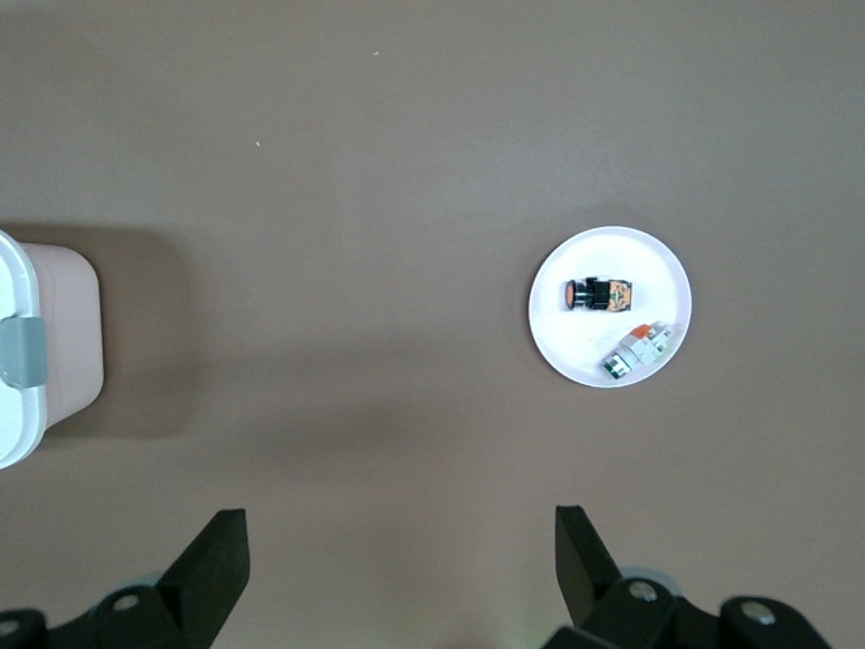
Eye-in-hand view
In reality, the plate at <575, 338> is 0.187 metres wide.
